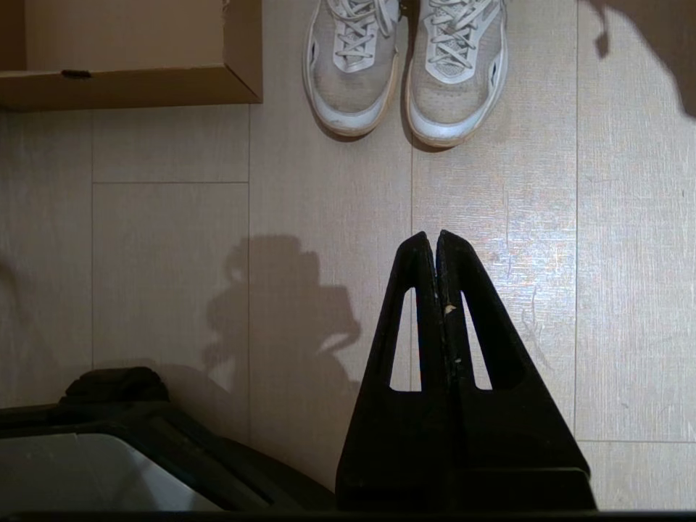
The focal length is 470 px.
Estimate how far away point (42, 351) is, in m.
0.601
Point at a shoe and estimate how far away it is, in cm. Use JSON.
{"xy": [349, 59], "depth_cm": 52.8}
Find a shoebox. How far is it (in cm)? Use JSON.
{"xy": [36, 55], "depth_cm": 59.2}
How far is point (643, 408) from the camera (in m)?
0.581
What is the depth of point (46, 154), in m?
0.597
